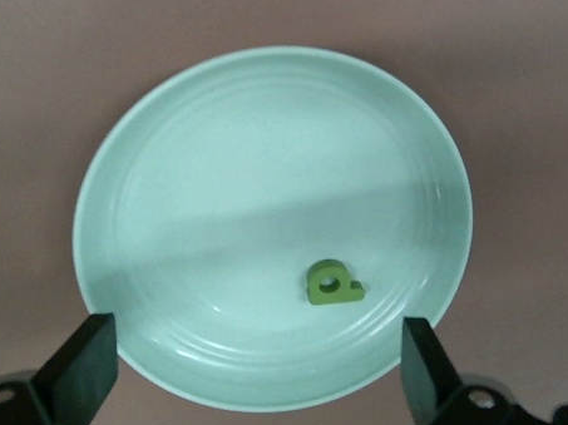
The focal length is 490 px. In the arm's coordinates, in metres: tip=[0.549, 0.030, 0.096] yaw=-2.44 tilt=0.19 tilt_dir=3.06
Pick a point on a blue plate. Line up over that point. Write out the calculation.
Blue plate: pixel (273, 161)
Spot straight below the gripper: (247, 219)
Error right in the picture ≈ 0.014 m
Error up in the picture ≈ 0.032 m
Picture right, in the arm's axes = (cos(yaw), sin(yaw)) = (cos(-2.44), sin(-2.44)) = (-0.764, -0.645)
Picture up, in the arm's axes = (-sin(yaw), cos(yaw)) = (0.645, -0.764)
Move = error right * picture right + error up * picture up = 0.014 * (-0.764, -0.645) + 0.032 * (0.645, -0.764) = (0.010, -0.033) m
New position = tip + move = (0.549, 0.030) + (0.010, -0.033) = (0.559, -0.003) m
Length of the move = sqrt(0.010^2 + (-0.033)^2) = 0.034 m
Lined up to begin with (within 0.02 m)? 0.034 >= 0.02, so no
